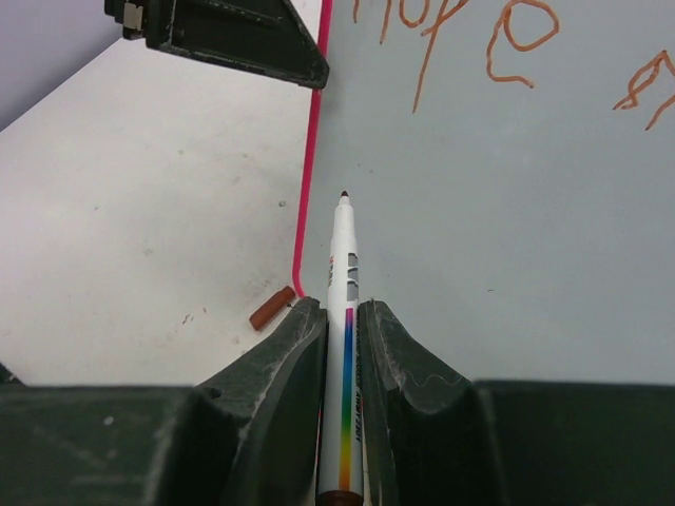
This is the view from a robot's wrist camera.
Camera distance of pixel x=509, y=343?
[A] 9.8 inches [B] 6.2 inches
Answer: [A] 9.8 inches
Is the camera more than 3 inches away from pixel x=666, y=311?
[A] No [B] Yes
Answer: [B] Yes
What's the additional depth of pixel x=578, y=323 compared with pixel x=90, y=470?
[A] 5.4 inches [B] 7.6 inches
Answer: [B] 7.6 inches
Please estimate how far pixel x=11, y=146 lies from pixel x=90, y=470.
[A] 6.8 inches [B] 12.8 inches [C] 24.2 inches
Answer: [C] 24.2 inches
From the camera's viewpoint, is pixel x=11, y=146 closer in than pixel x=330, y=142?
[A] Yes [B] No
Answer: [B] No
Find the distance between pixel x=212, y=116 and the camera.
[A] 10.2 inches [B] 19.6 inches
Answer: [B] 19.6 inches
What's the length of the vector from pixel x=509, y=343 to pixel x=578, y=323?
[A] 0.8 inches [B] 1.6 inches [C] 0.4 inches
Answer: [B] 1.6 inches
